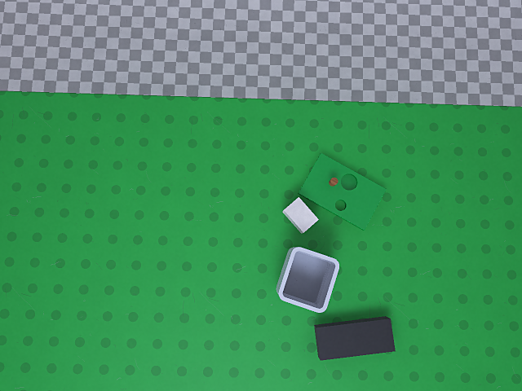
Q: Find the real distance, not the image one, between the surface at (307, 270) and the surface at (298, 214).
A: 10.6 cm
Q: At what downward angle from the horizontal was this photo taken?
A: 83°
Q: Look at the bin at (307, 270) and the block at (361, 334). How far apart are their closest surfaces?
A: 3.3 cm
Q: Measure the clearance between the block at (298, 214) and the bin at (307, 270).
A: 2.7 cm
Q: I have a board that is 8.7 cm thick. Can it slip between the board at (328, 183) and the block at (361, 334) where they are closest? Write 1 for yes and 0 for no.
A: 1
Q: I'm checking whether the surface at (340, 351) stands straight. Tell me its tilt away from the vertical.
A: 90°
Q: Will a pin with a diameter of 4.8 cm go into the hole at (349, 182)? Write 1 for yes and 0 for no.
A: 0
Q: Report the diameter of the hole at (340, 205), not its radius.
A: 2.1 cm
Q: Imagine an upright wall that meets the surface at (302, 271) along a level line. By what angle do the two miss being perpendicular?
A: 0°
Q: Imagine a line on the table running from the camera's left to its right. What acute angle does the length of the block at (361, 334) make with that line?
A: 7°
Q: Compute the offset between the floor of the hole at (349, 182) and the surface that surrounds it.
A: 0.8 cm
